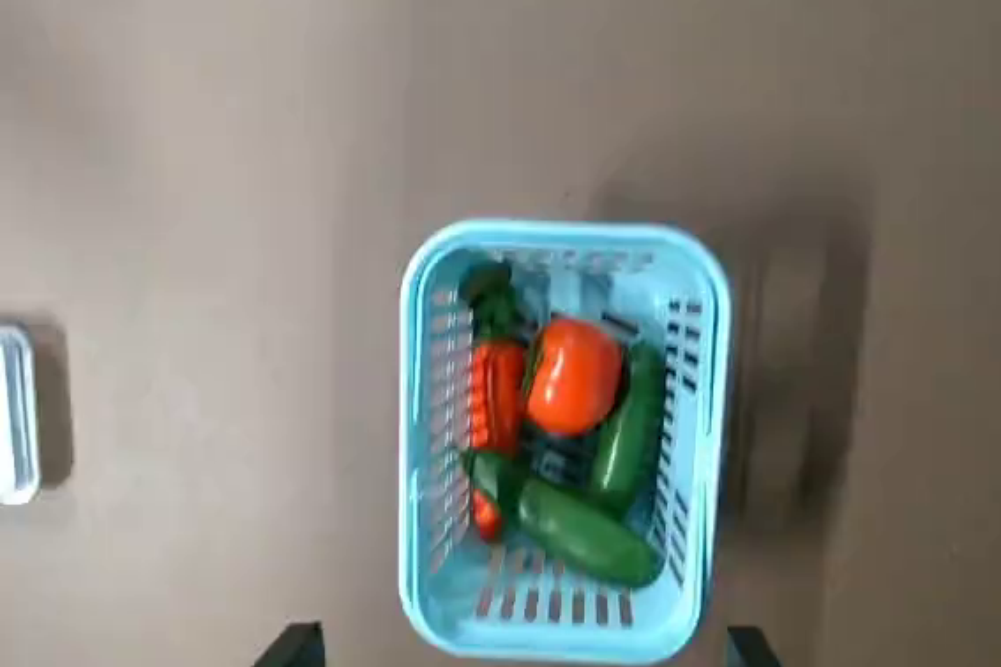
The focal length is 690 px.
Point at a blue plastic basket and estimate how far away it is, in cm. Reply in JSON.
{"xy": [481, 600], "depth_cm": 48.4}
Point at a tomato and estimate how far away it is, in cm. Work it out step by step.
Position in the image: (574, 382)
Opposite edges: (563, 434), (585, 324)
Size in the image = √((585 − 563)² + (434 − 324)²) = 112 px
True size ≈ 8.3 cm
Depth = focal length × true size ÷ size in the image = 690 × 8.3 ÷ 112 = 51.1 cm
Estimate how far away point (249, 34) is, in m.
0.530
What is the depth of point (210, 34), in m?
0.530
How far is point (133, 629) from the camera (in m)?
0.609
